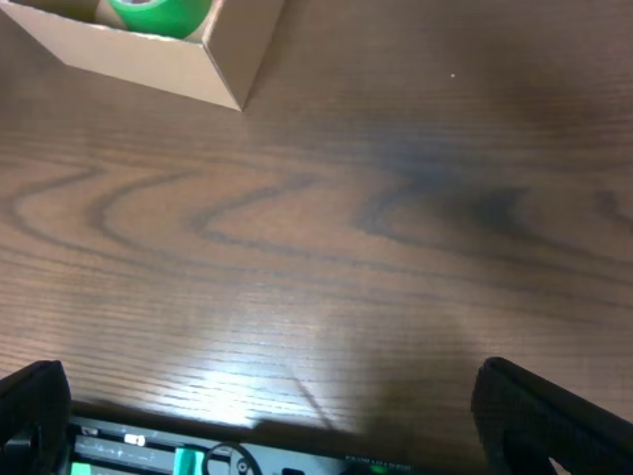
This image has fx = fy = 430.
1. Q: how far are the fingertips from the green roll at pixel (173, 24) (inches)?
14.1 inches
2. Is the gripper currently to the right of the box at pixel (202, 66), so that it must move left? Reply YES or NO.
YES
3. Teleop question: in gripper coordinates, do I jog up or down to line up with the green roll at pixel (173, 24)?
up
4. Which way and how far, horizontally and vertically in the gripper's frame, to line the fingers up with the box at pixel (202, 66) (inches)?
left 1.9 inches, then up 2.1 inches
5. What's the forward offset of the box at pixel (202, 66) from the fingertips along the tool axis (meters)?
0.254 meters
